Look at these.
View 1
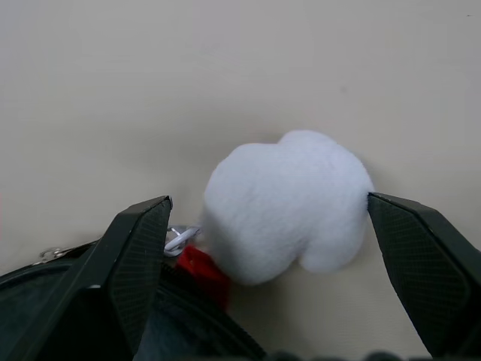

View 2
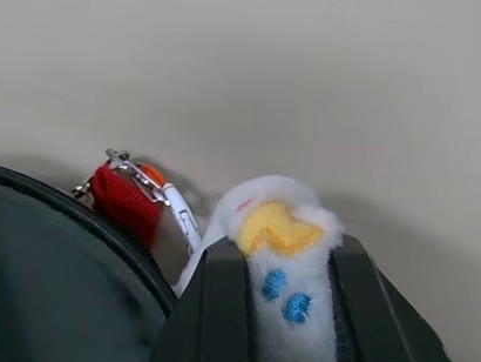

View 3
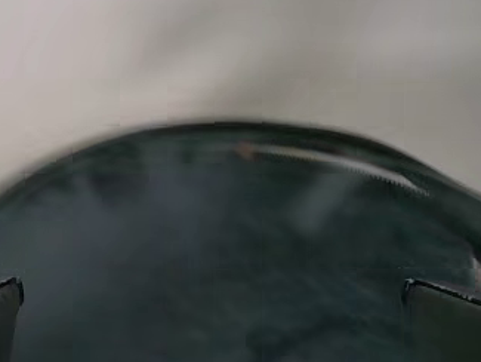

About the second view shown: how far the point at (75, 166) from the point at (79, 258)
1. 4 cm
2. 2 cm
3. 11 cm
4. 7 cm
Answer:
1. 4 cm
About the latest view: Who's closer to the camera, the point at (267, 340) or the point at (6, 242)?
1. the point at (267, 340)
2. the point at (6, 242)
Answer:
1. the point at (267, 340)
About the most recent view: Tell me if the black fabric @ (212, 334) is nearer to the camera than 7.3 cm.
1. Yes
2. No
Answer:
2. No
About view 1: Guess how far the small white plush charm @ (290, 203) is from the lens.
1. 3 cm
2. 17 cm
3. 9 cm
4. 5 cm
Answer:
3. 9 cm
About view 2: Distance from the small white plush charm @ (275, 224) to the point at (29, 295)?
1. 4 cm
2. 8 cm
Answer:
2. 8 cm
